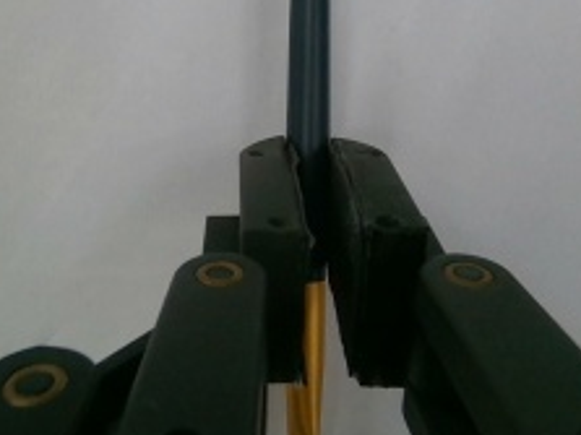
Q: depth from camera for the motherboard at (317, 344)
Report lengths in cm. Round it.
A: can't see any motherboard
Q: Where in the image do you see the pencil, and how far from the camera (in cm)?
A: (306, 40), 9 centimetres
